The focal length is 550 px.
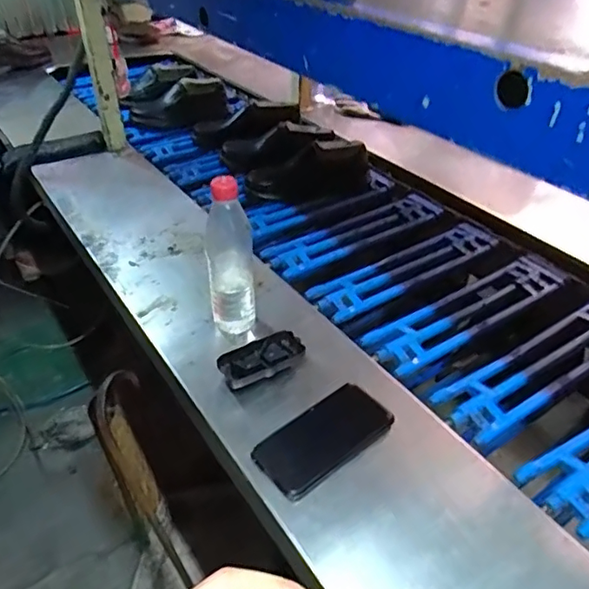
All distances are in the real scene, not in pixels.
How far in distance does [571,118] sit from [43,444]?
1581 mm

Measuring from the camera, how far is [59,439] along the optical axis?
5.130ft

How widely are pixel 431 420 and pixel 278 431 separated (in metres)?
0.18

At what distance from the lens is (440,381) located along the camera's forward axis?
76.2 cm

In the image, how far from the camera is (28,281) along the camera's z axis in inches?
80.15

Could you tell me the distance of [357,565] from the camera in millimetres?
520

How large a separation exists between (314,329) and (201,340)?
0.17 metres

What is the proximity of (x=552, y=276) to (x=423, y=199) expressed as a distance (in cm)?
33.7

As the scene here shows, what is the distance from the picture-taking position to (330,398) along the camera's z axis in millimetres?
673

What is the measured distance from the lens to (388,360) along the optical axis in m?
0.80

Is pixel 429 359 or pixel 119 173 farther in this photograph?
pixel 119 173

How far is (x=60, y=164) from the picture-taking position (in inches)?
48.69

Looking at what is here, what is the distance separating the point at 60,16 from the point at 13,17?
202 mm

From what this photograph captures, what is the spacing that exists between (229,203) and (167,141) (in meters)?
0.83

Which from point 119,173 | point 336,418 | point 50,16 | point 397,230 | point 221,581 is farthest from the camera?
point 50,16

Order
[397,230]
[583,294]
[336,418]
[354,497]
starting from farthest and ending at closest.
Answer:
[397,230]
[583,294]
[336,418]
[354,497]

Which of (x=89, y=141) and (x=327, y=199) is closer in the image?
(x=327, y=199)

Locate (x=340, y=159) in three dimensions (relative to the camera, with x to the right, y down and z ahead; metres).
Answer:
(0.098, -0.289, 1.169)

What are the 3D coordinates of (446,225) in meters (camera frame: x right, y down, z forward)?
(0.307, -0.140, 1.105)

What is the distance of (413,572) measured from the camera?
1.694 feet

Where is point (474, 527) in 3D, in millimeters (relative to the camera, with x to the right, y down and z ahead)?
(183, 237, 554)

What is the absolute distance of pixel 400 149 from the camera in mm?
1428

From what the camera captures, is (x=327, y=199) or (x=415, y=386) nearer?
(x=415, y=386)
